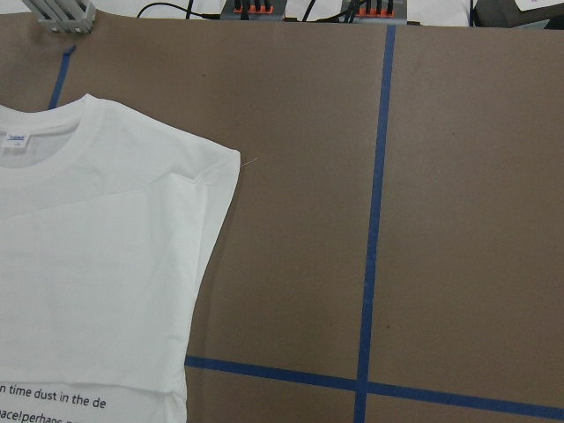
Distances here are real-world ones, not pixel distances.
Point x=112, y=275 lies at a distance from point x=487, y=259 of about 15 inches.
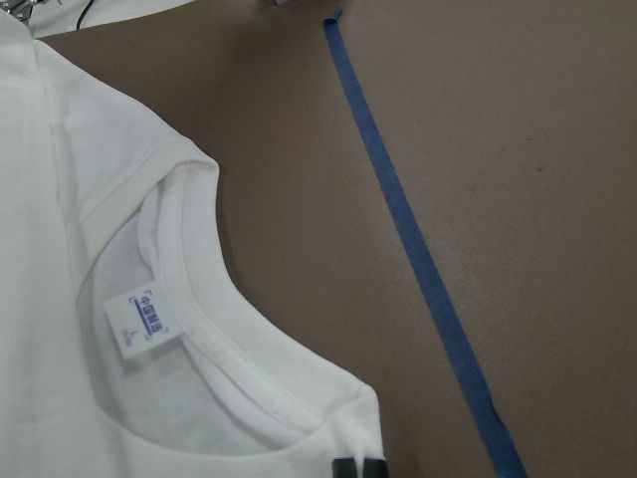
Point x=194, y=145 lies at a distance from point x=14, y=235 of about 4 inches.
